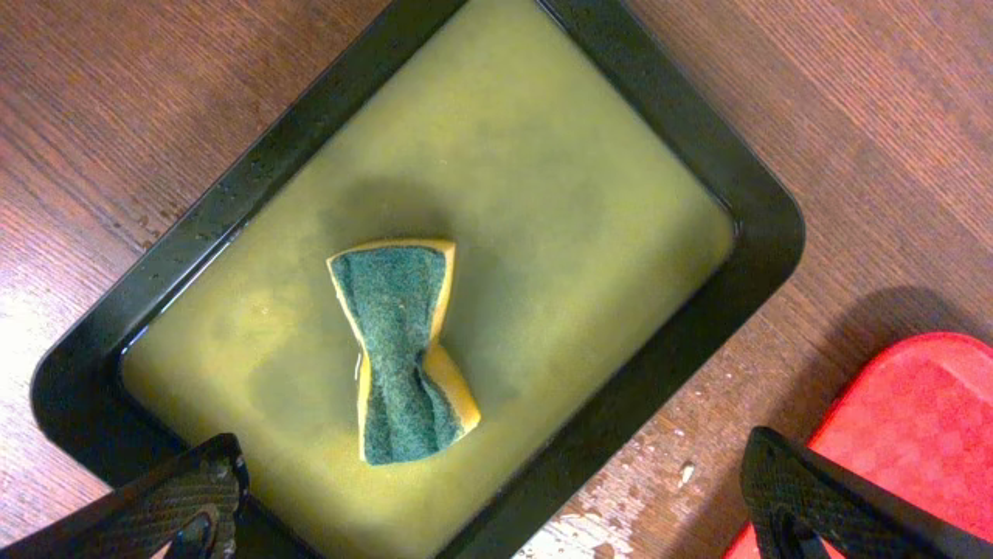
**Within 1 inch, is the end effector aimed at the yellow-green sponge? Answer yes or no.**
No.

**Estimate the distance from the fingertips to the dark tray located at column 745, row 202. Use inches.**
It's 7.6 inches.

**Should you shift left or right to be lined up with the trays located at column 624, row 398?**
Right.

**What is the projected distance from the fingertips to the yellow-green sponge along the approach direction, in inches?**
4.1 inches from the fingertips.

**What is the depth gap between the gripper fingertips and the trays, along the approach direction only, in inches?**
About 4.4 inches, forward only.

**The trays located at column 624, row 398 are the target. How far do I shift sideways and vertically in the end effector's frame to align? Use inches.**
Shift 2.3 inches right and 3.0 inches down.

